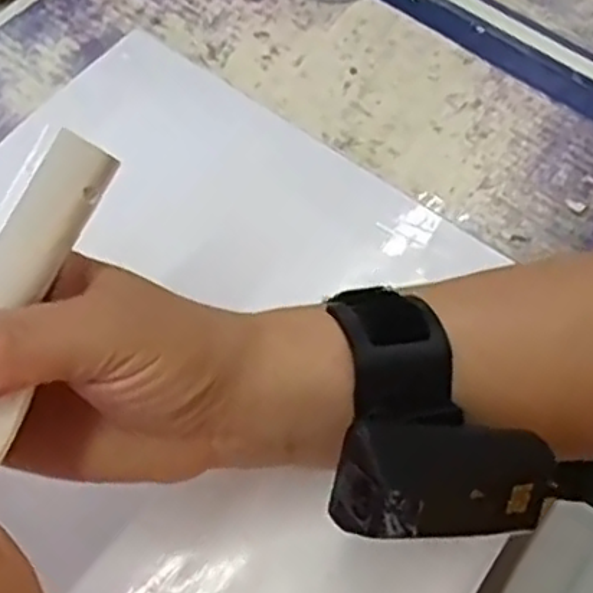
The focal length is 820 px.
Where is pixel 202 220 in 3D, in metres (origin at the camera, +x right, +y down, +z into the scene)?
(-0.044, -0.035, 0.378)

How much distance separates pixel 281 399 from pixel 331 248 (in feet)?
0.438

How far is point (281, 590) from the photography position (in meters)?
0.314

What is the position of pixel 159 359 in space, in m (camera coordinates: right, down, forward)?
(-0.039, 0.017, 0.229)

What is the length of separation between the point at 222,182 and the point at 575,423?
191 millimetres

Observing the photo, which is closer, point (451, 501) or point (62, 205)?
point (62, 205)

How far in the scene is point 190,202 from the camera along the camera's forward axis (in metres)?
0.380

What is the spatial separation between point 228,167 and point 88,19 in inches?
5.08

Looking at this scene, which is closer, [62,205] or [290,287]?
[62,205]

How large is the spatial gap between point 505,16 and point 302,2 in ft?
0.384

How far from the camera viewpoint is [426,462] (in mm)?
251

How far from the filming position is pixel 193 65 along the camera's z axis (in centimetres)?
42.6

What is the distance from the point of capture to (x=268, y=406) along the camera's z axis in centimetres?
26.1

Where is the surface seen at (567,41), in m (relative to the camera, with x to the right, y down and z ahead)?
(0.154, -0.145, 0.465)

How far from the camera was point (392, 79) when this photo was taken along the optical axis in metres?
0.437

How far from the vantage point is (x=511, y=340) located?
28.9 cm

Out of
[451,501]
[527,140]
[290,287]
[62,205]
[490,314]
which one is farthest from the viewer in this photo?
[527,140]

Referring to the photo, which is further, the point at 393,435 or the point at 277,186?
the point at 277,186

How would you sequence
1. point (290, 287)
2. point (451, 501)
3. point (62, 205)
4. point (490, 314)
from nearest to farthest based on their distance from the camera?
1. point (62, 205)
2. point (451, 501)
3. point (490, 314)
4. point (290, 287)

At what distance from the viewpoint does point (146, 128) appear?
0.395 meters

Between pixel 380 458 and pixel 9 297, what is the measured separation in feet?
0.376

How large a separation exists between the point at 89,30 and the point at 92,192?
0.247 meters

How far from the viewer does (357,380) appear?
0.269 meters
